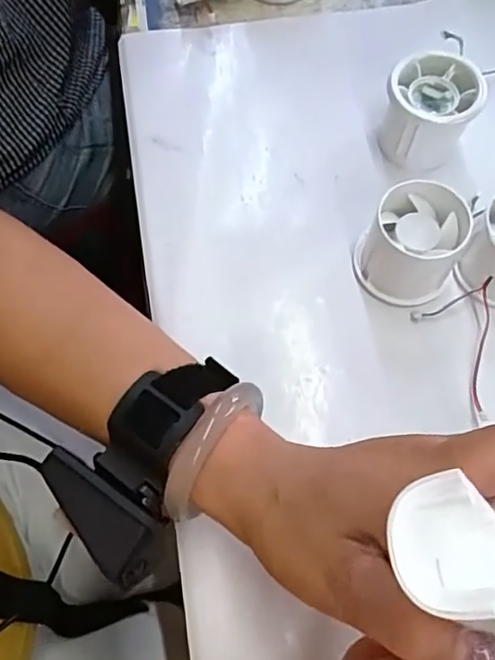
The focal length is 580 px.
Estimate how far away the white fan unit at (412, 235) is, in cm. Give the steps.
Edge pixels: (445, 185), (380, 300)
Actual size ≈ 7.6 cm
Size in pixels = √((445 - 380)² + (300 - 185)²) = 132 px
Depth = focal length × actual size / size in pixels = 580 × 7.6 / 132 = 33.4 cm
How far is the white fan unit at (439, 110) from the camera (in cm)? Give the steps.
Edge pixels: (430, 51), (430, 169)
Actual size ≈ 7.5 cm
Size in pixels = 169 - 51 = 118 px
Depth = focal length × actual size / size in pixels = 580 × 7.5 / 118 = 36.9 cm
